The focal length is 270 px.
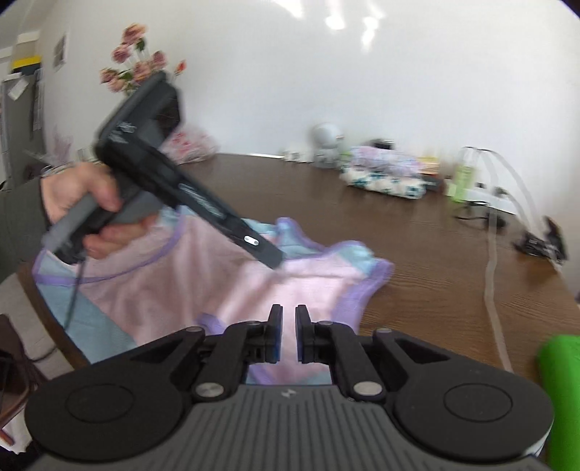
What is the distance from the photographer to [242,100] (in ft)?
2.76

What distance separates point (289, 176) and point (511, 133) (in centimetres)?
64.8

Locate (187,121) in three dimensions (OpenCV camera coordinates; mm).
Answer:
(-418, -500, 965)

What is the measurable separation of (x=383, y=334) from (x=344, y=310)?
157 mm

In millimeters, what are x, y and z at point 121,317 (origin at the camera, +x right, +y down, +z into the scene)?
(-160, 69, 214)

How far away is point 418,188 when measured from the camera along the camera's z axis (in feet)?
1.67

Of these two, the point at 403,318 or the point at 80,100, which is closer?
the point at 403,318

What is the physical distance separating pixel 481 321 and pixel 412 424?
0.25 m

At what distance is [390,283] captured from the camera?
28.1 centimetres

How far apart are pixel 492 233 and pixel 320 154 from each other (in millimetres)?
518

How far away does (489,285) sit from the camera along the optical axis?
272 mm

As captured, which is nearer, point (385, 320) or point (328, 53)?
point (385, 320)

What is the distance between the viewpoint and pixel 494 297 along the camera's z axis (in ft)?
0.83

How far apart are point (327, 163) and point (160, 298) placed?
2.072 feet

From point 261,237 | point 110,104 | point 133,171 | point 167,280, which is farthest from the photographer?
point 110,104

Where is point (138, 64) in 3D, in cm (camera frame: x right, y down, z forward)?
(-55.8, -66.2, 71.2)

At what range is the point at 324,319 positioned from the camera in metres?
0.23

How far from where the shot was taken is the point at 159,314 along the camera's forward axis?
0.733 feet

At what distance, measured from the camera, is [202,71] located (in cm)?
84.3

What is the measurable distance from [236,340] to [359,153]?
1.729 feet

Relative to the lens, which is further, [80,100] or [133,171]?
[80,100]

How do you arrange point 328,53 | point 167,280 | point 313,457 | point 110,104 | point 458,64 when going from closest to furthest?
point 313,457
point 167,280
point 458,64
point 328,53
point 110,104

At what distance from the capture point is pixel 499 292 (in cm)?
26.0
